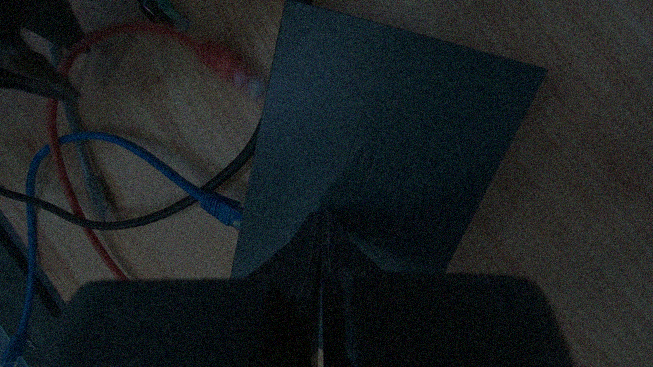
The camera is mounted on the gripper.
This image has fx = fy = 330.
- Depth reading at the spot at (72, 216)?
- approximately 0.271m
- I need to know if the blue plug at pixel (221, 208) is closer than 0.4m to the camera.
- yes
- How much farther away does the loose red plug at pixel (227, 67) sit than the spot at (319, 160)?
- approximately 0.041m
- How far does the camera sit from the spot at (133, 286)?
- approximately 0.034m
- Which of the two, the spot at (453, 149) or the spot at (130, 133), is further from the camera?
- the spot at (130, 133)
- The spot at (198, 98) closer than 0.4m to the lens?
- yes
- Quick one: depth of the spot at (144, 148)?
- approximately 0.217m
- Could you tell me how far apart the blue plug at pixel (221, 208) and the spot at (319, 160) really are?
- approximately 0.074m
